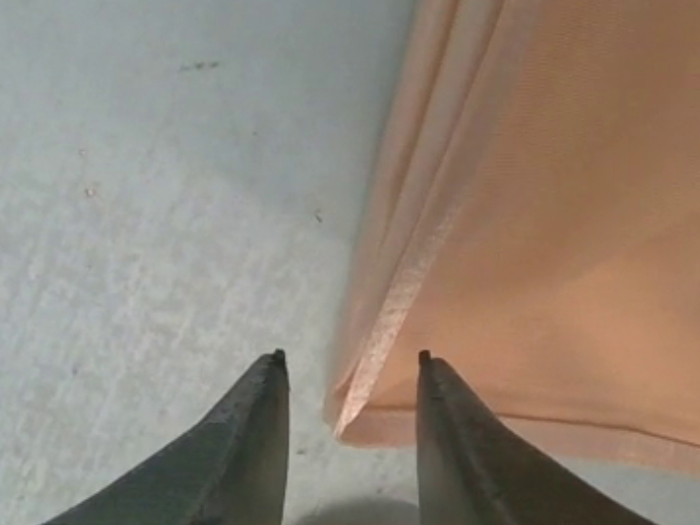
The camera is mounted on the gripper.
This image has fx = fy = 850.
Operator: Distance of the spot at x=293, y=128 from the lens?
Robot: ~0.167 metres.
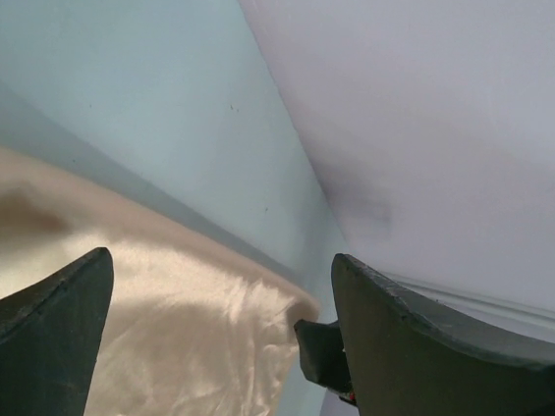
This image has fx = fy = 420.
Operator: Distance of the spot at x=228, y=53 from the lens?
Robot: ~0.266 metres.
